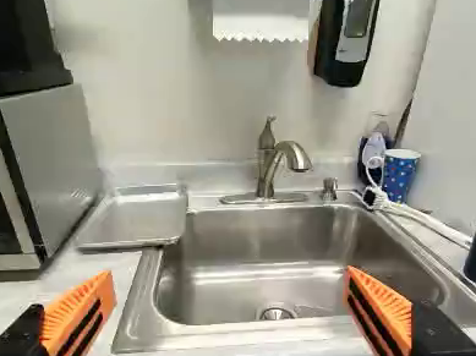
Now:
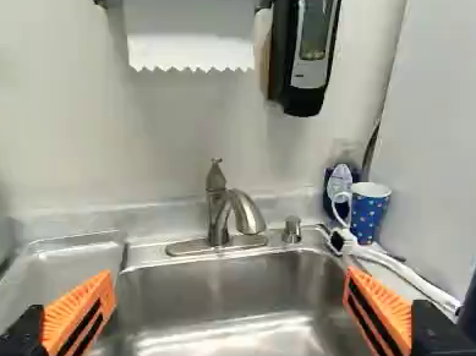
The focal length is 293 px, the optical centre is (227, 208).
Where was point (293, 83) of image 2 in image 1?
[337, 57]
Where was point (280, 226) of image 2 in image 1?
[318, 188]
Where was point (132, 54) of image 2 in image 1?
[215, 27]
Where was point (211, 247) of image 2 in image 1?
[259, 199]
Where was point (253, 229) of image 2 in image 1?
[302, 168]
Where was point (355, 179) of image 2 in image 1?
[388, 146]
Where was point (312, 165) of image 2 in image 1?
[350, 135]
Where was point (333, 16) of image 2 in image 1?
[374, 1]
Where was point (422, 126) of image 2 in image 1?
[450, 94]
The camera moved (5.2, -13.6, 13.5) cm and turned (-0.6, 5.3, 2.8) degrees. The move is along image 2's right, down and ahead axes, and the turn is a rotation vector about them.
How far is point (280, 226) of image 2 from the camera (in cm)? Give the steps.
Match in image 1: (318, 188)
Lens distortion: small
Corrected for the turn = (318, 188) rotated by (0.6, -5.3, -2.8) degrees = (288, 182)
Parallax in y = 182 - 226 = -44 px
Pixels from centre = 182 - 208 = -26 px
Depth = (focal length × move down - pixels from centre × move ahead) / parallax = (293 × (-13.6) - (-26) × 13.5) / (-44) = (-3984.8 - (-351)) / (-44) = -3633.8 / (-44) = 82.6 cm
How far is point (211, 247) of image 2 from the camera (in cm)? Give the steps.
Match in image 1: (259, 199)
Lens distortion: small
Corrected for the turn = (259, 199) rotated by (0.6, -5.3, -2.8) degrees = (231, 195)
Parallax in y = 195 - 247 = -52 px
Pixels from centre = 195 - 208 = -13 px
Depth = (focal length × move down - pixels from centre × move ahead) / parallax = (293 × (-13.6) - (-13) × 13.5) / (-52) = (-3984.8 - (-175.5)) / (-52) = -3809.3 / (-52) = 73.3 cm
